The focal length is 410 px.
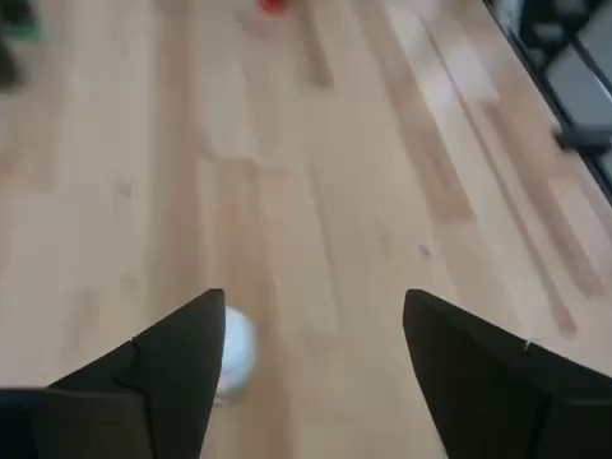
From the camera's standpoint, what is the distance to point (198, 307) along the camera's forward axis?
0.09 metres

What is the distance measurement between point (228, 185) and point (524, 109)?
32.0 cm

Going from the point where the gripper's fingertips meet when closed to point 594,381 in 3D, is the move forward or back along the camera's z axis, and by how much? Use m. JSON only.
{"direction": "back", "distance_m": 0.046}

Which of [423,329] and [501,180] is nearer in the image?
[423,329]

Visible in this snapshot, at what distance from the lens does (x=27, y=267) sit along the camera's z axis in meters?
0.26

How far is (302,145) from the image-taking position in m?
0.35

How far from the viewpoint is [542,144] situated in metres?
0.41

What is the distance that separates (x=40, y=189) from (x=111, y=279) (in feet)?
0.30

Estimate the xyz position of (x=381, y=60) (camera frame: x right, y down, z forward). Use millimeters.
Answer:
(78, -176, 434)

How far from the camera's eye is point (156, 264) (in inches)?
10.89

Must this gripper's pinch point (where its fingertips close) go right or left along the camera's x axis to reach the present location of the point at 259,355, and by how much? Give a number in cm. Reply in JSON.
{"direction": "left", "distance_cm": 3.4}

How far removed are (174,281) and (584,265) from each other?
0.32m

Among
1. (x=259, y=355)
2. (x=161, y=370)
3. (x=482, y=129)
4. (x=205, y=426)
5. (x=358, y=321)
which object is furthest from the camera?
(x=482, y=129)

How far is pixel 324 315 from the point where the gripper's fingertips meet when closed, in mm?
176

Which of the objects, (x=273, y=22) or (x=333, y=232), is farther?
(x=273, y=22)

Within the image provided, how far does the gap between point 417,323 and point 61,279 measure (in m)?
0.24

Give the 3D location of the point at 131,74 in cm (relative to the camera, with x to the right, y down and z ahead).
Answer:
(-15.6, -13.8, 36.0)

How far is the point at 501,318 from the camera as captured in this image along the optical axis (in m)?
0.31

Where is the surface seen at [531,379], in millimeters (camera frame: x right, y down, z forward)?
(34, 23, 63)

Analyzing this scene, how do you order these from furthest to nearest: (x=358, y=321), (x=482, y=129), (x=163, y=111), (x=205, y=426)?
1. (x=482, y=129)
2. (x=163, y=111)
3. (x=358, y=321)
4. (x=205, y=426)

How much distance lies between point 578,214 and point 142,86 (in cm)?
40.0

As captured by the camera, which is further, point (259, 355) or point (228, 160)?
point (228, 160)

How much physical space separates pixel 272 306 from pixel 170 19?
31.5 cm

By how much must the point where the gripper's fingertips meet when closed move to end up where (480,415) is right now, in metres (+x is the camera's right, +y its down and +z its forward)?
(0.027, 0.013, -0.035)

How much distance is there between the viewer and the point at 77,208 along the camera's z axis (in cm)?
28.6

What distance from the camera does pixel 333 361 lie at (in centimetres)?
26.6

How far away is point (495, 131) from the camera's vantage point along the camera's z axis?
0.41m
